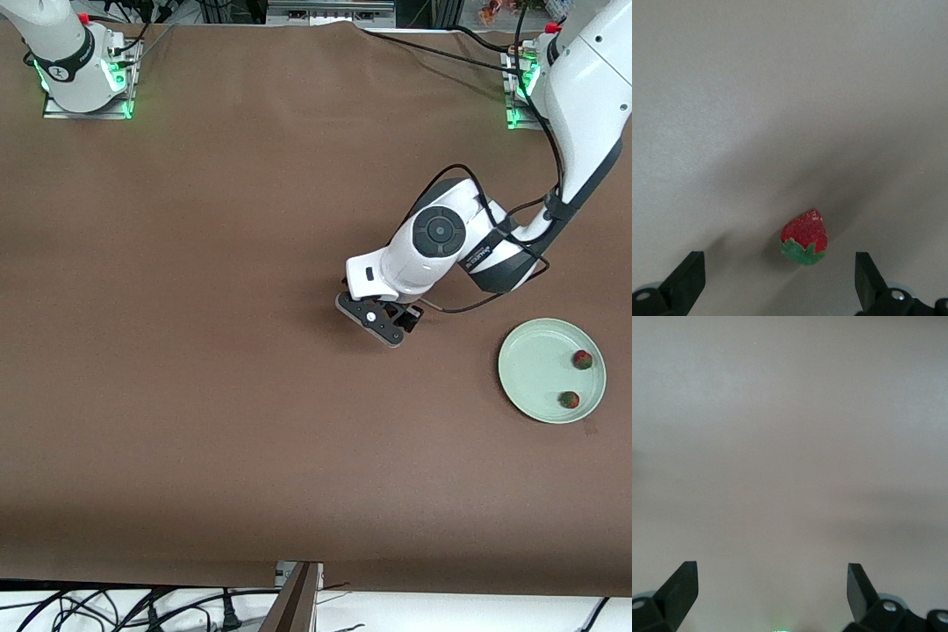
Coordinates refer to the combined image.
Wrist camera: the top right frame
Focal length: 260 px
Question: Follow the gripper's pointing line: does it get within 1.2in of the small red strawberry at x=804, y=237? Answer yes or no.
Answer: Yes

